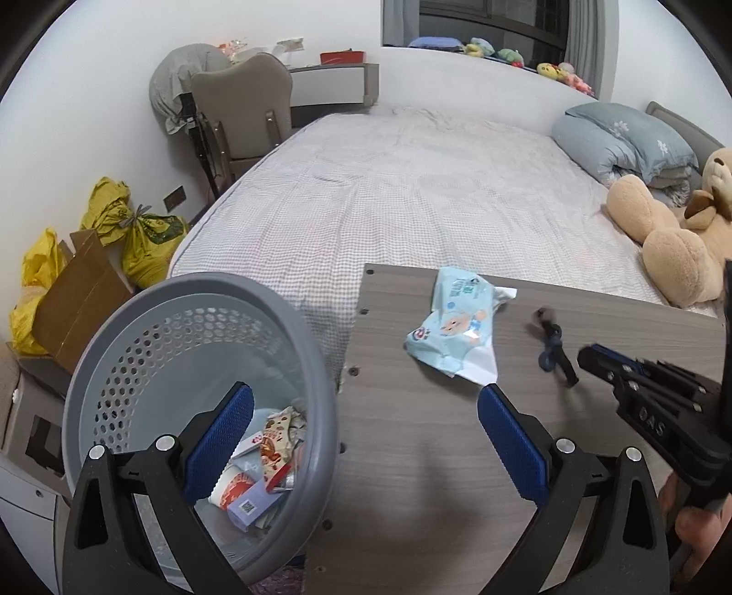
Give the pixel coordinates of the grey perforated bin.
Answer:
[137, 343]

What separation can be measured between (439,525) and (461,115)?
5.505 ft

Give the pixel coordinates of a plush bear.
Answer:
[663, 228]

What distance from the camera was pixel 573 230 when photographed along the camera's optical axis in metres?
0.51

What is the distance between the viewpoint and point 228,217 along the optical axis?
1.687ft

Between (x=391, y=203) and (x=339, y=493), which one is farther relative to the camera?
(x=391, y=203)

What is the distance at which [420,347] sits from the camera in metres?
0.20

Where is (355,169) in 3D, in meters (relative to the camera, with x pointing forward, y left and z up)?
(0.641, 0.027, 0.341)

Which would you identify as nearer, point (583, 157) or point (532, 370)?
point (532, 370)

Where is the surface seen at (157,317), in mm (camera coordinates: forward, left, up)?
(229, 213, -11)

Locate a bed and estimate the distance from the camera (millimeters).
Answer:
(411, 192), 561 millimeters

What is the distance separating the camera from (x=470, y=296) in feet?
0.67

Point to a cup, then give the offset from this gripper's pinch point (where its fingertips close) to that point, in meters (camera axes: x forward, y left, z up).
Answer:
[232,486], offset (0.140, 0.168, -0.191)

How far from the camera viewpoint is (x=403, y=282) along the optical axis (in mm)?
260

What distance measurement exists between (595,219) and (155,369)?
993 mm

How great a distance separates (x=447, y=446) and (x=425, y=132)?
1.07 metres

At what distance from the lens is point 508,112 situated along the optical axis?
3.912ft

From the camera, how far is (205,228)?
0.51 m

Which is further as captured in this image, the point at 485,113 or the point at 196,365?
the point at 485,113

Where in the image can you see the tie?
(551,345)

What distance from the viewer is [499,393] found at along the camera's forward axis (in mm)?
98

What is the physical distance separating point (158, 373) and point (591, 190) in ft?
4.18
